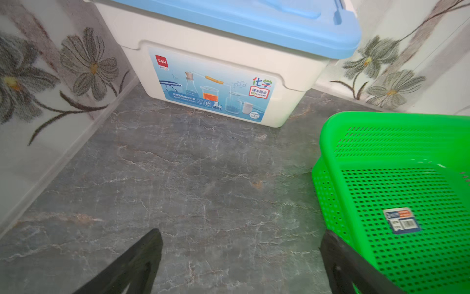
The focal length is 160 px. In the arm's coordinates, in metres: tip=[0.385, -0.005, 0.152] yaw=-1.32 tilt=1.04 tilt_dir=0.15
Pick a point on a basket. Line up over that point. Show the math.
Basket: pixel (394, 160)
Where the gripper would land: (220, 248)
Error right in the image ≈ 0.326 m
Error up in the image ≈ 0.135 m
Image right, in the arm's axes = (cos(yaw), sin(yaw)) = (cos(-1.32), sin(-1.32)) = (0.248, -0.969)
Image up, in the arm's axes = (-sin(yaw), cos(yaw)) = (0.969, 0.248)
Move = error right × image right + error up × image up = 0.326 × (0.248, -0.969) + 0.135 × (0.969, 0.248) = (0.212, -0.282) m
New position = tip + move = (0.385, -0.005) + (0.212, -0.282) = (0.597, -0.287) m
Distance to move = √(0.212² + (-0.282)²) = 0.353 m
Lined up to begin with (within 0.02 m)? 0.353 ≥ 0.02, so no
